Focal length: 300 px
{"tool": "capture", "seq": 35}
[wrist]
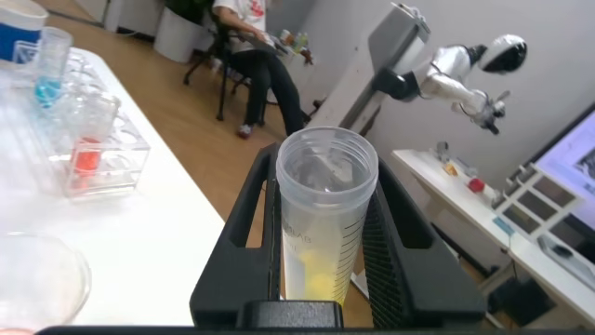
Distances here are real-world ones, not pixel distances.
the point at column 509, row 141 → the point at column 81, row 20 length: 3.80 m
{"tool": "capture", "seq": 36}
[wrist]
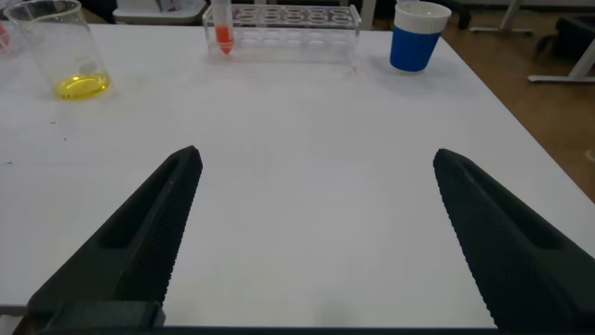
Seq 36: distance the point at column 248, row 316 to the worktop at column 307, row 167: 0.16 m
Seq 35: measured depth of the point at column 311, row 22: 3.54 m
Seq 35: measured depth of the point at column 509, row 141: 2.52 m
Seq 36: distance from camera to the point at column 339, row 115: 0.40 m
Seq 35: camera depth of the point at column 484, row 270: 2.76 m
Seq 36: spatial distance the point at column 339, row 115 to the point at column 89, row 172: 0.29 m
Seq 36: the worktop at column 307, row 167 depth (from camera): 0.33 m
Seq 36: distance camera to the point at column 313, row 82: 0.46 m
